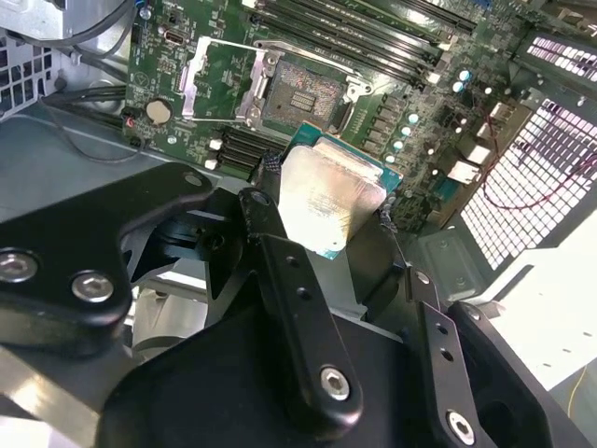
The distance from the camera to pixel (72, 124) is 32.9 cm.
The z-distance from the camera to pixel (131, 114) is 31.0 cm.
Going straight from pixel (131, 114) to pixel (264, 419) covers 30.9 cm.
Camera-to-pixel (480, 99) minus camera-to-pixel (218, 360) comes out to 23.9 cm.
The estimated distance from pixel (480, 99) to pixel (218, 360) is 31.7 cm.
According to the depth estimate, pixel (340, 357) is 6.7 cm from the camera.
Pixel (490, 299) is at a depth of 25.7 cm.
